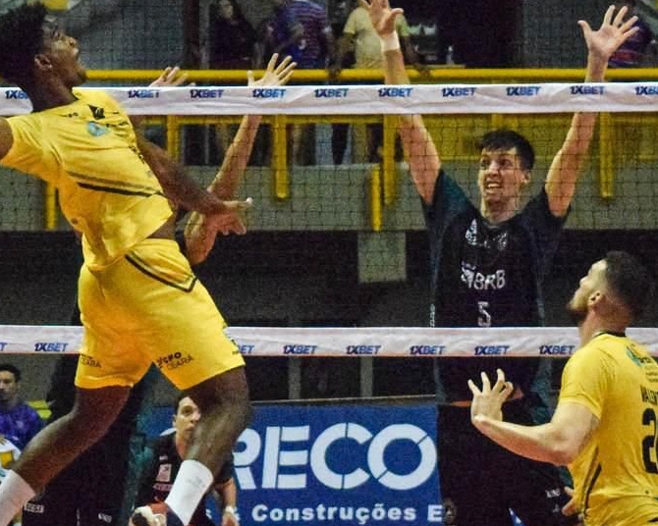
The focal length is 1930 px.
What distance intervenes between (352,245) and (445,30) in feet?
15.9

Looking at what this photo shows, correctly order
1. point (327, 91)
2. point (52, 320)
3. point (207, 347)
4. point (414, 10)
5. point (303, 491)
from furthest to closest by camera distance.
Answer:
point (414, 10) → point (52, 320) → point (303, 491) → point (327, 91) → point (207, 347)

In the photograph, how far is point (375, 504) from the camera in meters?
15.5

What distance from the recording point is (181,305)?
24.2 ft

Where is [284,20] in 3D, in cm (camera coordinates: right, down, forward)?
(-43, -237, 1871)

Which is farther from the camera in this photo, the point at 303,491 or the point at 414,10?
the point at 414,10

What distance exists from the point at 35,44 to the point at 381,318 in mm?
12853

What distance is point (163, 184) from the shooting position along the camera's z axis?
26.2ft

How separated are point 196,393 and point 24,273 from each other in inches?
502

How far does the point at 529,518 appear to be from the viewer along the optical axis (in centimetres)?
810

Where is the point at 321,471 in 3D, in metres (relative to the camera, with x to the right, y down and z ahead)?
(-0.06, 1.66, 15.48)

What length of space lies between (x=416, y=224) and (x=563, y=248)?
2186mm

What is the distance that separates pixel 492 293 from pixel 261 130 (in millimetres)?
10174

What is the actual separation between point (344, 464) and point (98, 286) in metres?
8.19

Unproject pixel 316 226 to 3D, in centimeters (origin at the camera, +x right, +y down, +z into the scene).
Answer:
(-11, -34, 1793)

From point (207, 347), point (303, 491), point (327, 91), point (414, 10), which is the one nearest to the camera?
point (207, 347)

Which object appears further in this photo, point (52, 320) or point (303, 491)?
point (52, 320)

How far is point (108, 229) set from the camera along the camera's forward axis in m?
7.39

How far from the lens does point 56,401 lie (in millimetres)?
9811

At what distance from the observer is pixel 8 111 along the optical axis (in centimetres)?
1035

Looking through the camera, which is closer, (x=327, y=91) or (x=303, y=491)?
(x=327, y=91)

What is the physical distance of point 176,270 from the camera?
7.43 meters

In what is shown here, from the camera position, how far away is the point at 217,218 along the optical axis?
8.21 metres
